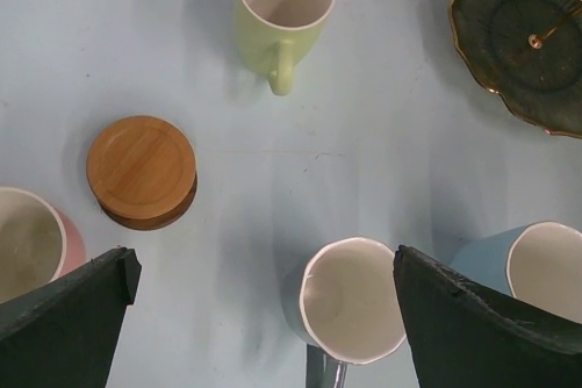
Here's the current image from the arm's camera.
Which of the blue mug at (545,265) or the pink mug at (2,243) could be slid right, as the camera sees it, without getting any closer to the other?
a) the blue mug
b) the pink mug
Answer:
a)
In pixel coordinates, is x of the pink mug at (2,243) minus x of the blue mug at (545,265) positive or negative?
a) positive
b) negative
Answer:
b)
